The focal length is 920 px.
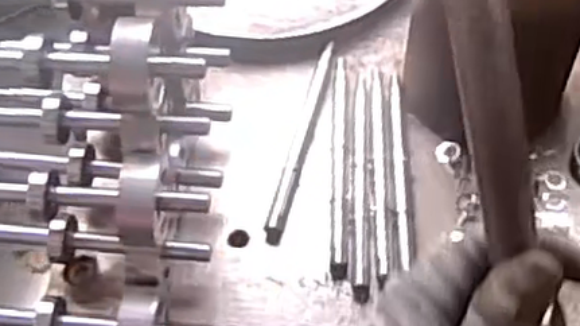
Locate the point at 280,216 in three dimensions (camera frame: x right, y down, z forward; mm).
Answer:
(-6, 35, 602)

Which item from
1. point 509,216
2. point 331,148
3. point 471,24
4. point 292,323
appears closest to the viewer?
point 471,24

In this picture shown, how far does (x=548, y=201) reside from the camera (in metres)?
0.611

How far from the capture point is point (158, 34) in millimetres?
527

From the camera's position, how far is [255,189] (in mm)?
626

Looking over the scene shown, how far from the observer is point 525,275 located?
35.2 cm

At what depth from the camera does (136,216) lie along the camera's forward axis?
501 mm

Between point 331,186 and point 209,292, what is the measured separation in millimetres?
107

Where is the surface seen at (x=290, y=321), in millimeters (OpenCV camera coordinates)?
(0, 97, 565)

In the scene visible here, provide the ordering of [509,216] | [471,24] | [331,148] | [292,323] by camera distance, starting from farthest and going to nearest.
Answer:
[331,148]
[292,323]
[509,216]
[471,24]

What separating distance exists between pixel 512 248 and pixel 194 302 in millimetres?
265

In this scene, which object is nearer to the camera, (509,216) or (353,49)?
(509,216)

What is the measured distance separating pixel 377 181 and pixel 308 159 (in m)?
0.051

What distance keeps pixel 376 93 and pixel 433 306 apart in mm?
296

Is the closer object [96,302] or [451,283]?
[451,283]

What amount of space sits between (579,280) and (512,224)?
0.054 metres

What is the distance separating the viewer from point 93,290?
1.954ft

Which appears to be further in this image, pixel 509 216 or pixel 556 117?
pixel 556 117

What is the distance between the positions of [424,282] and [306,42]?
0.325 metres

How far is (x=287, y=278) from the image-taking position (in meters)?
0.583

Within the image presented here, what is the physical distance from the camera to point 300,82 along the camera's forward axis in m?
0.659

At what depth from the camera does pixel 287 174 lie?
24.13 inches

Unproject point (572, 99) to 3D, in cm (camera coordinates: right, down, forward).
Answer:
(20.2, -4.6, 65.3)
